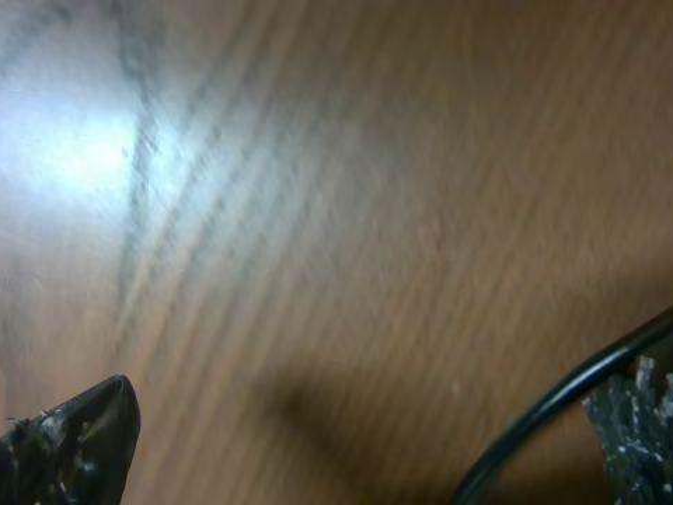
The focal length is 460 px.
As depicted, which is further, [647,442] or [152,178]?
[152,178]

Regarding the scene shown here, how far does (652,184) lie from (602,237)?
0.018 meters

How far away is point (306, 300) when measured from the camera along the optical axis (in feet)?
0.417

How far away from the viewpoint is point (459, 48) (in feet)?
0.382

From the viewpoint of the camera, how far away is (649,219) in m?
0.114

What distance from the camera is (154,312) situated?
13.3 centimetres

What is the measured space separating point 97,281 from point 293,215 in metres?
0.062

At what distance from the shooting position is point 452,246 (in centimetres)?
12.1

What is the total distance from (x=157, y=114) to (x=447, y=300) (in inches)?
3.76

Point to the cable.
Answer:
(597, 368)

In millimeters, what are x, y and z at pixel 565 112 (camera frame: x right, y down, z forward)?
(59, -36, 114)

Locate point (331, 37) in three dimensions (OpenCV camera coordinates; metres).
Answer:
(-0.001, -0.057, 0.120)

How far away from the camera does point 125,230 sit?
132 mm

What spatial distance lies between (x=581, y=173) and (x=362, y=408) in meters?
0.086

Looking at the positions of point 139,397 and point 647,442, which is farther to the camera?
point 139,397

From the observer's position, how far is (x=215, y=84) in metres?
0.125

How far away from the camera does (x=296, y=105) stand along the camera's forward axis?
0.404ft
